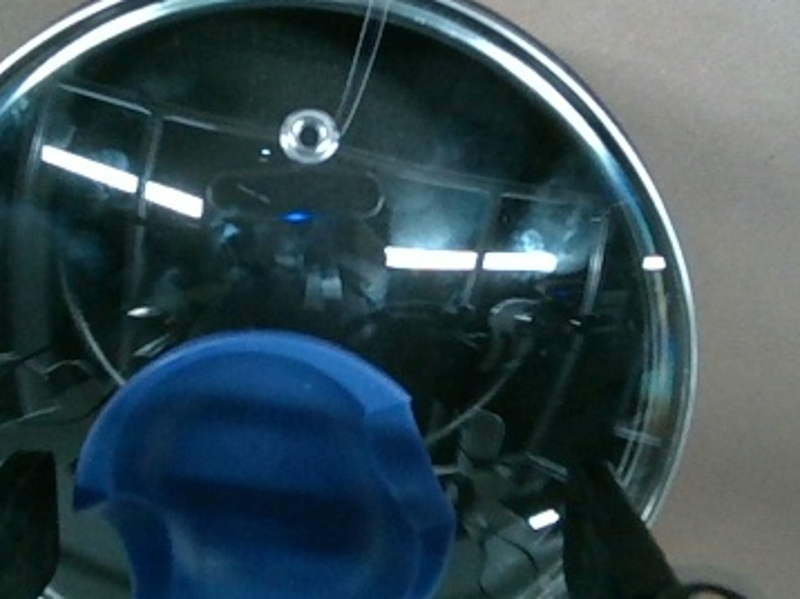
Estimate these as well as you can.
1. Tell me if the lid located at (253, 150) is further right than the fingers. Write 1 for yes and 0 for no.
0
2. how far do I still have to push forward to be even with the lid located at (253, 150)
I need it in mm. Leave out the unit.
15
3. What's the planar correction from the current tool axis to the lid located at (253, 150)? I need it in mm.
12 to the left; 67 up
